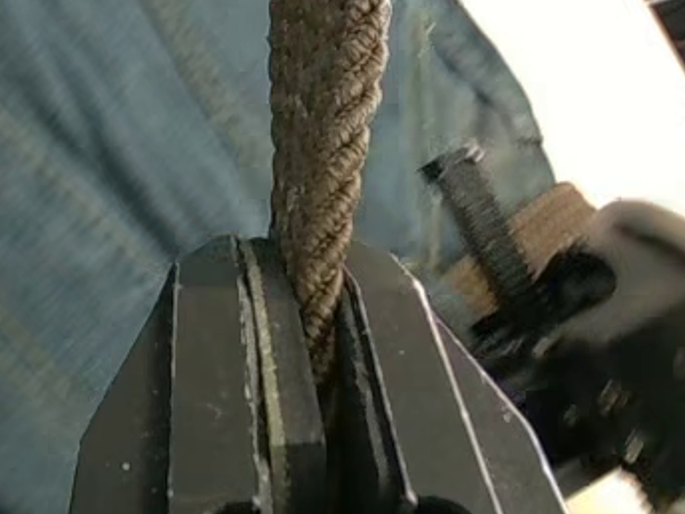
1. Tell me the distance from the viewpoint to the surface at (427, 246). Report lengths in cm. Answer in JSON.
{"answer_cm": 24.9}
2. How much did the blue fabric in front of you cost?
I can't tell the fabric's price from the photo.
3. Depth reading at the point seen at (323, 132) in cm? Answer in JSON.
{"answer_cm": 7.3}
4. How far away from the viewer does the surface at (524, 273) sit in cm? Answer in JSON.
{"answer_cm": 21.1}
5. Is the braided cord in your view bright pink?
No, the braided cord is brown.
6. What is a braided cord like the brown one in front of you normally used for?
Tying or fastening things
